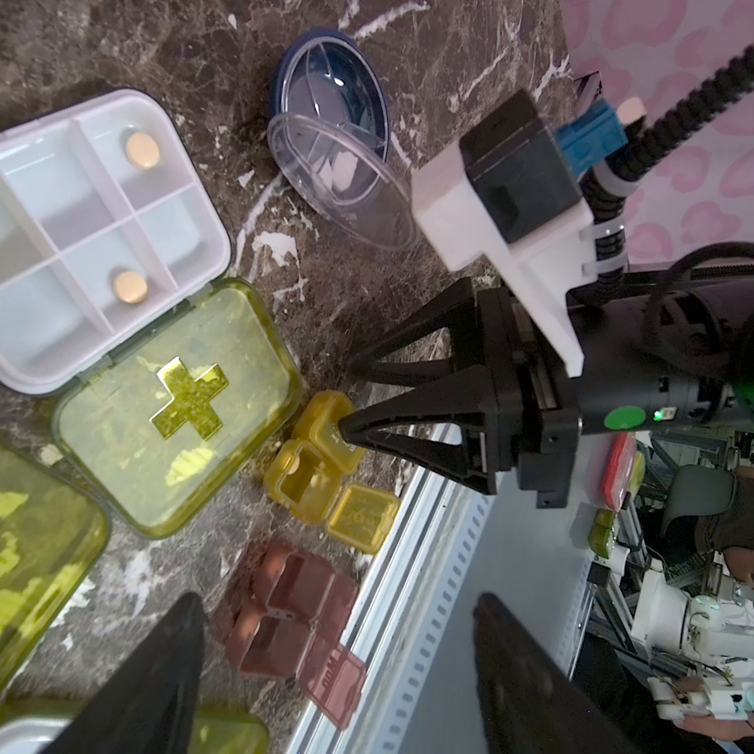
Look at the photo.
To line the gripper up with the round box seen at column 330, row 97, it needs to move 0.004 m left.
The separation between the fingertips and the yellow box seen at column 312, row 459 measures 0.125 m.
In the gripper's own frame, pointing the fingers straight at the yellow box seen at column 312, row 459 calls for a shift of 0.013 m left and 0.047 m down.
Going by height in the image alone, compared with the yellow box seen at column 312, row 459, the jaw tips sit lower.
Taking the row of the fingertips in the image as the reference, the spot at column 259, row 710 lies below it.
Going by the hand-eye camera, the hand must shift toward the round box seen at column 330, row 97 up.
